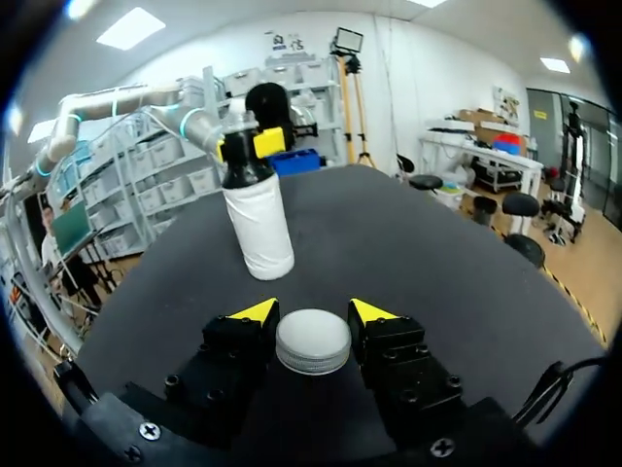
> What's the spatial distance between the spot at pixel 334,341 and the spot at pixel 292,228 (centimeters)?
27.2 centimeters
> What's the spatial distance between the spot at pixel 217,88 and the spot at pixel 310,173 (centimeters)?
178.0 centimeters
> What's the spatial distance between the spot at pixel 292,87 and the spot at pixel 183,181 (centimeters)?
132.7 centimeters
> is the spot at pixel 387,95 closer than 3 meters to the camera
yep
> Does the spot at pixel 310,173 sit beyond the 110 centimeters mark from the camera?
nope
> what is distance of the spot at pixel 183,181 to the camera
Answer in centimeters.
162.6 centimeters
